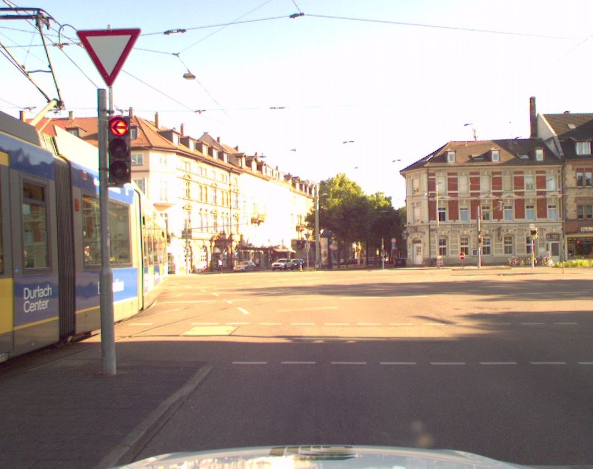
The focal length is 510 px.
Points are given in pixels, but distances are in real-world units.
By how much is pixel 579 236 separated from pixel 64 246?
198 ft

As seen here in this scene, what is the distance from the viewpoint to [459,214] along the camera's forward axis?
57.2m

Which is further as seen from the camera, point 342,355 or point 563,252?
point 563,252

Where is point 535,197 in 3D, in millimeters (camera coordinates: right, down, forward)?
(26987, -4047, 57042)

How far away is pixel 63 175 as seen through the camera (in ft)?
25.0

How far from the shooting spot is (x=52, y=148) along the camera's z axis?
7.67 meters

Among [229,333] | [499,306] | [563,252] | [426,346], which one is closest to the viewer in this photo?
[426,346]

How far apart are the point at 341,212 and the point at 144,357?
60107 mm

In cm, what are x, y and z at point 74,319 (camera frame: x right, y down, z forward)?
(-335, 127, 770)

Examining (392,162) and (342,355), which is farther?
(392,162)

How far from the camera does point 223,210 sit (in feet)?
236

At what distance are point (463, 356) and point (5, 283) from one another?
20.2ft

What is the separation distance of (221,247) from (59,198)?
64051 millimetres

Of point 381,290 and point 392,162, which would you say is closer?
point 381,290

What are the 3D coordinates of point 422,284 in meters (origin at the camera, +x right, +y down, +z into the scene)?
(5.56, 2.20, 22.21)

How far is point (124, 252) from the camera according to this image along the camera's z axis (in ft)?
33.2

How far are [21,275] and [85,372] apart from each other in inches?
56.0

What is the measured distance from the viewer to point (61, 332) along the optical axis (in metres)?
7.33

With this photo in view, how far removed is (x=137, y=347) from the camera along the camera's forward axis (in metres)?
7.99

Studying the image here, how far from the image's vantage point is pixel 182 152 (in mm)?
60727

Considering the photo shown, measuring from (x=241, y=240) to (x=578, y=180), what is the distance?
44.9m

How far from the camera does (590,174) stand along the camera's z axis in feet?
200

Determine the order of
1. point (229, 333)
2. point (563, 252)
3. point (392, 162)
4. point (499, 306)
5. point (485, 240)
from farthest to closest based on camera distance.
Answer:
1. point (563, 252)
2. point (485, 240)
3. point (392, 162)
4. point (499, 306)
5. point (229, 333)
